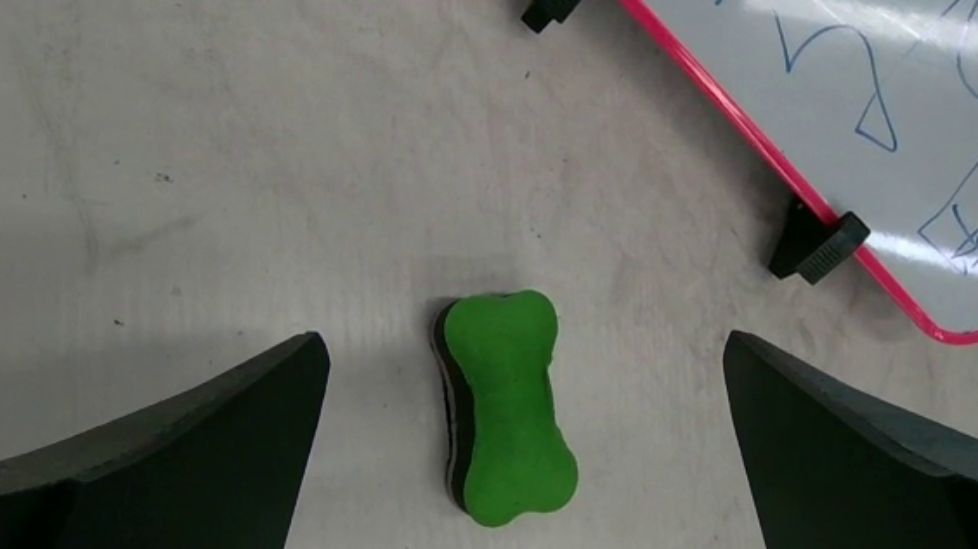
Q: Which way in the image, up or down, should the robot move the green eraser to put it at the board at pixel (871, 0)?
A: up
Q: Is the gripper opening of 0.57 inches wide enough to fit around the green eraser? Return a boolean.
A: false
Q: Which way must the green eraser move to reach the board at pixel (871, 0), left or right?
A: right
